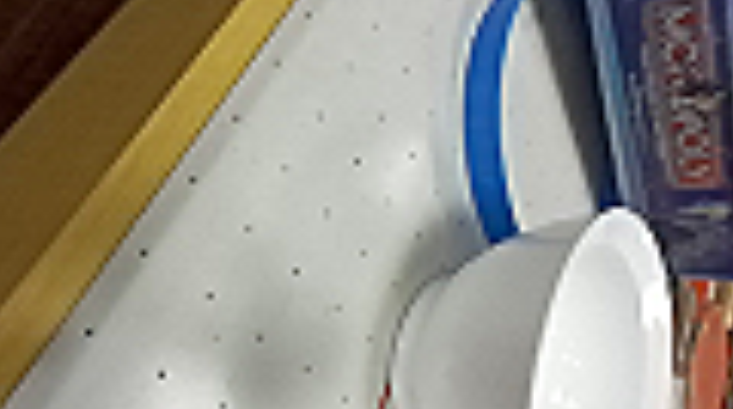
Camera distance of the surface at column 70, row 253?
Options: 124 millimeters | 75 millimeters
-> 124 millimeters
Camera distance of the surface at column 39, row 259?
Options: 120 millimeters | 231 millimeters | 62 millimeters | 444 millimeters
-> 120 millimeters
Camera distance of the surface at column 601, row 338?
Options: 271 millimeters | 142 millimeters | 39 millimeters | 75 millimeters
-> 271 millimeters
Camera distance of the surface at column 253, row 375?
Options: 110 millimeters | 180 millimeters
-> 180 millimeters
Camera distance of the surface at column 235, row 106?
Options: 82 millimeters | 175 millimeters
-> 175 millimeters
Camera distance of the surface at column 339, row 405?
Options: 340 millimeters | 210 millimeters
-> 210 millimeters
